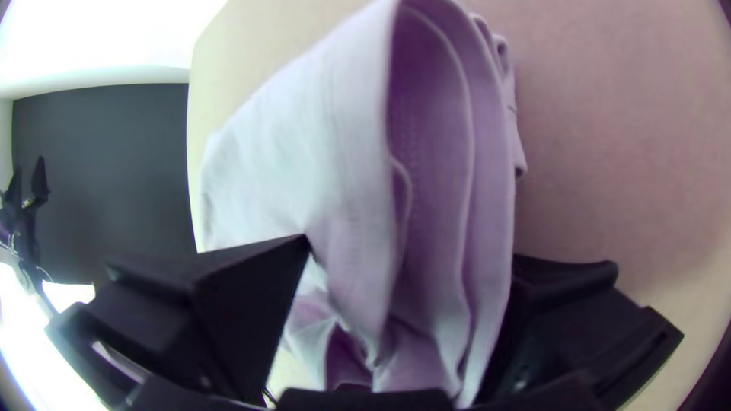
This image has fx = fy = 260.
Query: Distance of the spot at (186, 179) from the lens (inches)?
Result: Somewhere near 54.5 inches.
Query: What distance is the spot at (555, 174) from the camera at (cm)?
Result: 7.1 centimeters, roughly.
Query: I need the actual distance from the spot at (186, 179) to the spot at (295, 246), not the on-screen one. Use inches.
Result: That's roughly 67.3 inches.
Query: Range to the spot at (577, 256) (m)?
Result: Around 0.065 meters.
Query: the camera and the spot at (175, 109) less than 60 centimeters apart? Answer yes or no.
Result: No.
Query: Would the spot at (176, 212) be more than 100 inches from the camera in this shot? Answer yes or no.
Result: No.
